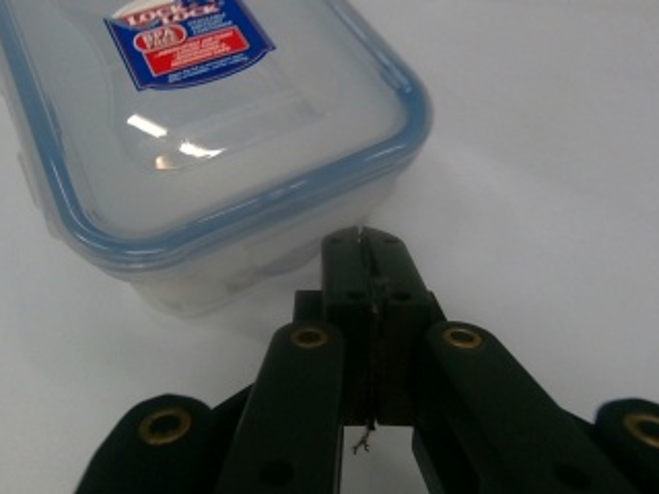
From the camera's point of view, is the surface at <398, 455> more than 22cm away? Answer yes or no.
no
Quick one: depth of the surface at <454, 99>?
Roughly 18.7cm from the viewpoint.
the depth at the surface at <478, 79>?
Looks like 19.5cm.
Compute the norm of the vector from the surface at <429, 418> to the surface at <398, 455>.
Somewhere around 5.8cm.
